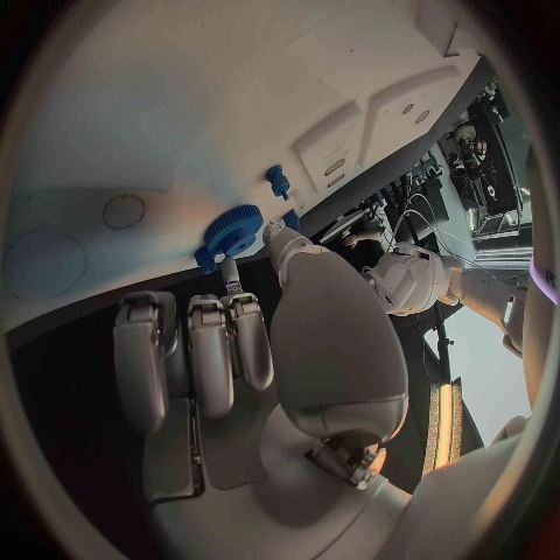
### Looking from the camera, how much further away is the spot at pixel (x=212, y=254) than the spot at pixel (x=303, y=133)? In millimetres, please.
73

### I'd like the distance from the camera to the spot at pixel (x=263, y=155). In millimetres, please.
91

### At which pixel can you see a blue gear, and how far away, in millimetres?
(x=230, y=231), 139 millimeters

